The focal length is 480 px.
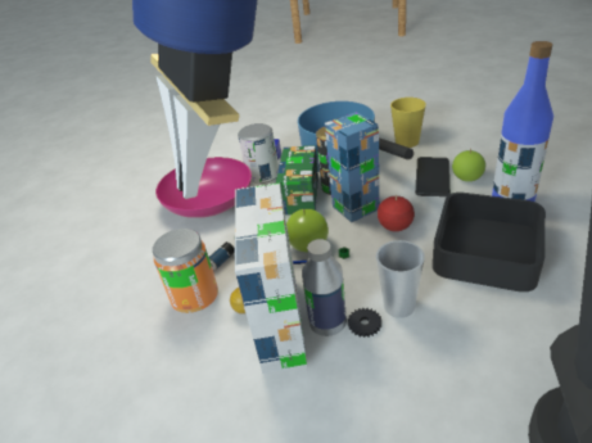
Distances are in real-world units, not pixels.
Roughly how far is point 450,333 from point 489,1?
1.75 metres

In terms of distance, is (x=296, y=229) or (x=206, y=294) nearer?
(x=206, y=294)

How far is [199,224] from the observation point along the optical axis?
958mm

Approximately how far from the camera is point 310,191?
2.973ft

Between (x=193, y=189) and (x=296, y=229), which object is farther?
(x=296, y=229)

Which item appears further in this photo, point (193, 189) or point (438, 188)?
point (438, 188)

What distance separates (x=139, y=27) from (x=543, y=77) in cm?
65.6

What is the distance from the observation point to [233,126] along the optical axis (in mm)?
1286

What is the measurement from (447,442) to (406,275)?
20.6 cm

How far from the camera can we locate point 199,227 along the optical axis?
94.8 cm

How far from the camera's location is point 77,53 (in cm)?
197.3

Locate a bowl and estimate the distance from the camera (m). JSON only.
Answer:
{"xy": [209, 191], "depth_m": 1.038}

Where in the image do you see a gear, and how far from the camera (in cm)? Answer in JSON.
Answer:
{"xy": [365, 328], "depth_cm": 69.4}

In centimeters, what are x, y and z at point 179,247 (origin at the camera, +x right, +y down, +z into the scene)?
(-17.2, 3.8, 72.0)

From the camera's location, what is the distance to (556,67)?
135.7 centimetres

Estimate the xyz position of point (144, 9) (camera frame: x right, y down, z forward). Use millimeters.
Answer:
(-83, -116, 267)

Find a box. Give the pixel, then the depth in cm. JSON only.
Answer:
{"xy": [353, 165], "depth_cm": 83.1}

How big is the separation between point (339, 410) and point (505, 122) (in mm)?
526

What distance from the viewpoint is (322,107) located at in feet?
3.67

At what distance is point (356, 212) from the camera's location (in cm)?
89.4
